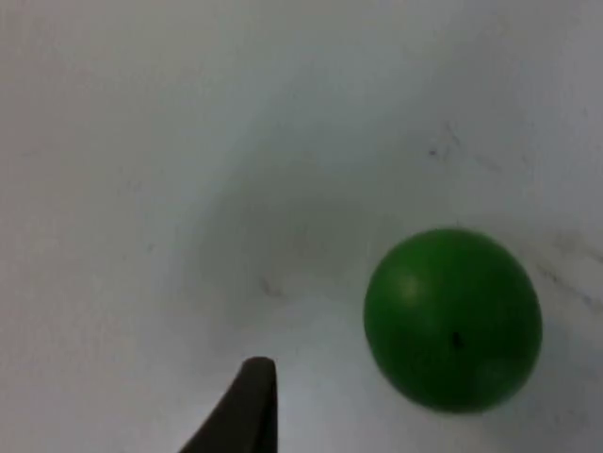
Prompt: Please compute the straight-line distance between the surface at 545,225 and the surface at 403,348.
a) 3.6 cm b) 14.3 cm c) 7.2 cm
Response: c

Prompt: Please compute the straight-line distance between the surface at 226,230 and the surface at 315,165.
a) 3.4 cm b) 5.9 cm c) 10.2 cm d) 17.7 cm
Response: a

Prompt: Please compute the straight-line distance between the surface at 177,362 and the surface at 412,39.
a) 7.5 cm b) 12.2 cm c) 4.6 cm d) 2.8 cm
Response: b

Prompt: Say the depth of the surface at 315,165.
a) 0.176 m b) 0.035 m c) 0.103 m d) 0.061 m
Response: a

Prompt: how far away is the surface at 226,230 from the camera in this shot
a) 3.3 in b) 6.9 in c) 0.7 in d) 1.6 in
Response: b

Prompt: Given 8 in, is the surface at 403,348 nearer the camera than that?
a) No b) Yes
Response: b

